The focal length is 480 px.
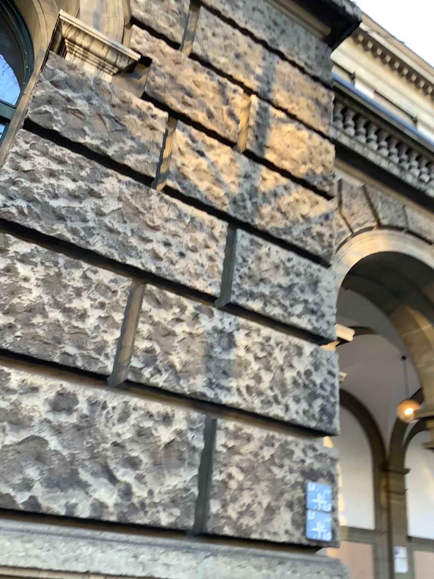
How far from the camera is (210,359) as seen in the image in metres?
2.20

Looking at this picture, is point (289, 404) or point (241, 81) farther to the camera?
point (241, 81)

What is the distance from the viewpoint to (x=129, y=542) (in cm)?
170

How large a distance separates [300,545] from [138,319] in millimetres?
1217

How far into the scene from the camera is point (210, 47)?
3059 millimetres

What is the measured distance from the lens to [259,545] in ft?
6.55

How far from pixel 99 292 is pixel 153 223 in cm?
46

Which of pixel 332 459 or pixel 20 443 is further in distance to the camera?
pixel 332 459

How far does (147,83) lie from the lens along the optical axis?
262 centimetres

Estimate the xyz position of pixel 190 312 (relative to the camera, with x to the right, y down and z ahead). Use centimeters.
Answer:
(-12, 13, 224)

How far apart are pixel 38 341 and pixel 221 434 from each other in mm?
864

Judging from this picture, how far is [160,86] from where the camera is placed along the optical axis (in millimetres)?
2678

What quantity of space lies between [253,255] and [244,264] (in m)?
0.09

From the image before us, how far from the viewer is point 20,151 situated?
206 cm

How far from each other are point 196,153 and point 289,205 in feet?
2.13

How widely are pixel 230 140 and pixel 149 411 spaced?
5.45 ft

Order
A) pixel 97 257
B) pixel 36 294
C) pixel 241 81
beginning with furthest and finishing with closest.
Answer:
pixel 241 81 → pixel 97 257 → pixel 36 294

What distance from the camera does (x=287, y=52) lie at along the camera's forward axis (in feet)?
11.6

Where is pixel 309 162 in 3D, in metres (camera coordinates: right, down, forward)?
(0.61, -0.79, 3.14)

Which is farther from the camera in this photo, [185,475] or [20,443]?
[185,475]

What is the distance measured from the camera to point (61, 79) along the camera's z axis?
2.29 metres

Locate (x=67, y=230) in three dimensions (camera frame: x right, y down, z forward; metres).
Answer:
(-0.63, -0.22, 2.04)

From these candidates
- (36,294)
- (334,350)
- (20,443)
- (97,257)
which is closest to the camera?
(20,443)
